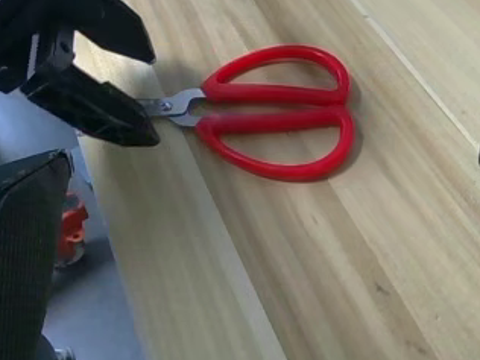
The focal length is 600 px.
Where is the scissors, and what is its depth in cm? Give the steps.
Location: (330, 111)
Edge pixels: (179, 124), (346, 107)
Span in the image = sqrt((346 - 179)^2 + (124 - 107)^2) = 168 px
Real span: about 9.1 cm
Depth = focal length * real span / span in the image = 600 * 9.1 / 168 = 32.5 cm
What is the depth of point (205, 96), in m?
0.34
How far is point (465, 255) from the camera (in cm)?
27.4
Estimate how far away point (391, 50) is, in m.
0.36
